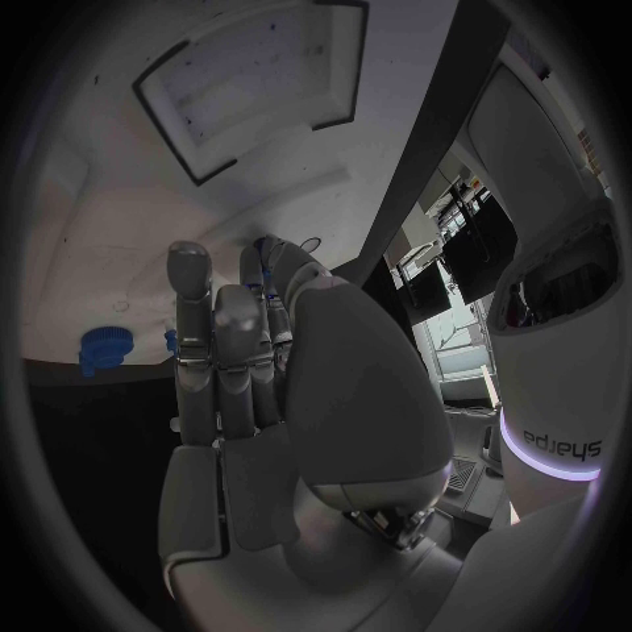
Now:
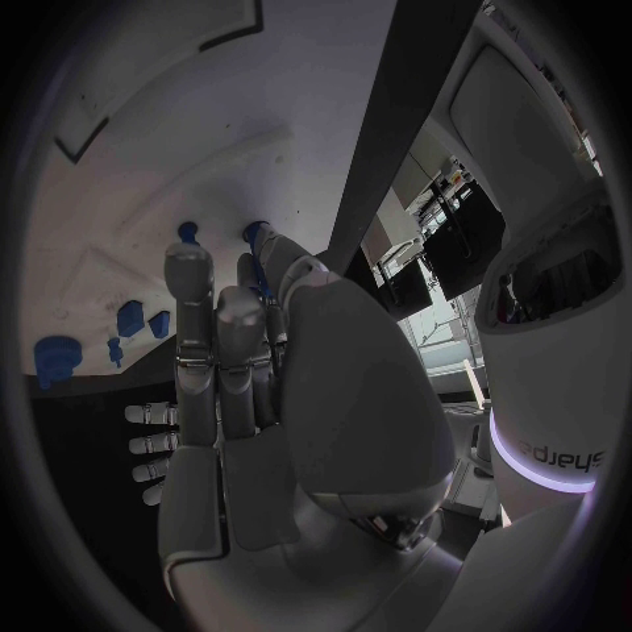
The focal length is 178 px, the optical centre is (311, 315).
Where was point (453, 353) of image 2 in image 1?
[471, 359]
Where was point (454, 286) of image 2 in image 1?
[473, 290]
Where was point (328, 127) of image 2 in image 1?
[374, 164]
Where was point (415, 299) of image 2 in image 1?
[434, 302]
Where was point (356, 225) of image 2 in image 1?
[384, 236]
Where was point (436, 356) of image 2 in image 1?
[454, 361]
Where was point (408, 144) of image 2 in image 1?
[433, 169]
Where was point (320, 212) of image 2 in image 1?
[358, 228]
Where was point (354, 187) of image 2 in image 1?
[386, 206]
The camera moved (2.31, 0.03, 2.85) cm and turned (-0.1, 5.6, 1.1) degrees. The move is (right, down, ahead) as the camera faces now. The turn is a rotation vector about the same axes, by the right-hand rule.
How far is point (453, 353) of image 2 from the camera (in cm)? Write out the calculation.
In image 1: (471, 359)
Lens distortion: too large to triangulate
Depth ~ 313.8 cm
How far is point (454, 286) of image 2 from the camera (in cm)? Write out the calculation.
In image 1: (473, 290)
Lens distortion: too large to triangulate
Depth ~ 88.1 cm
